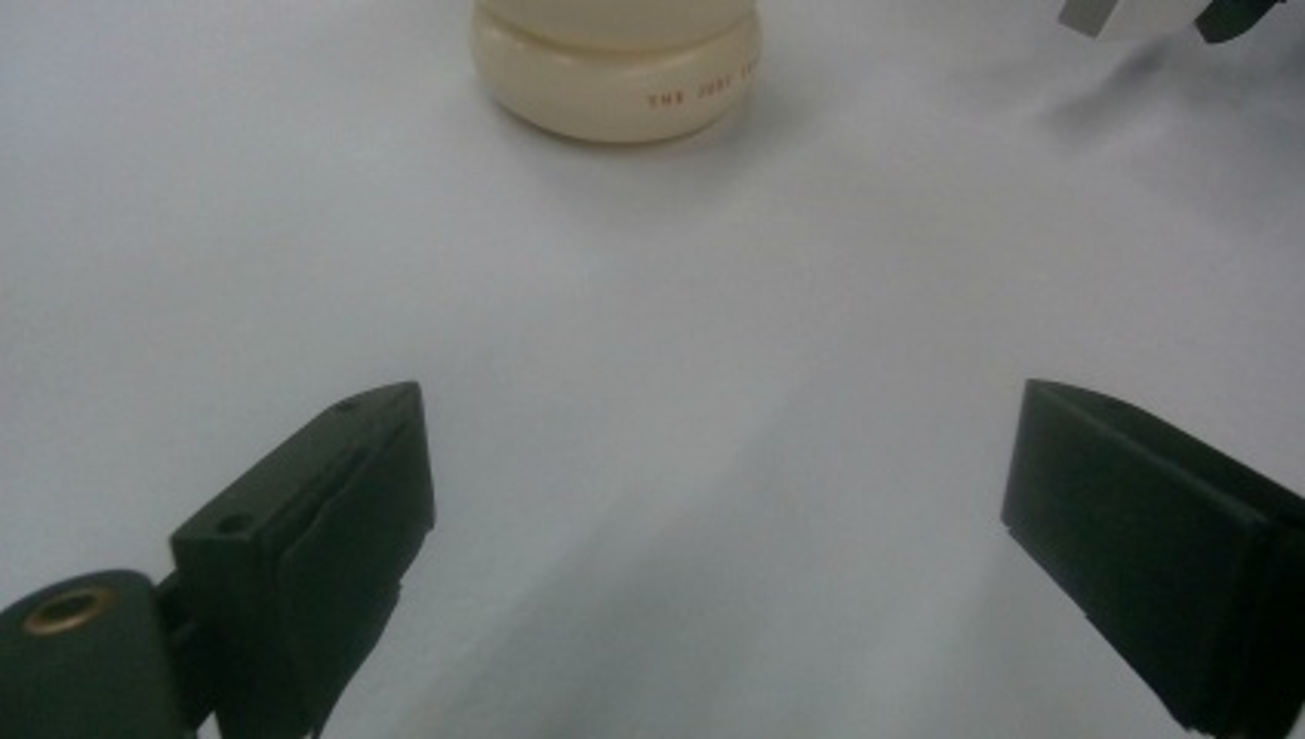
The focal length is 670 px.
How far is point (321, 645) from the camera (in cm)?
6.5
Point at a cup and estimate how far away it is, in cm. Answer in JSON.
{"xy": [617, 72], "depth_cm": 20.1}
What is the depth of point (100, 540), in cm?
13.7
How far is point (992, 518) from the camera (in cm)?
15.0
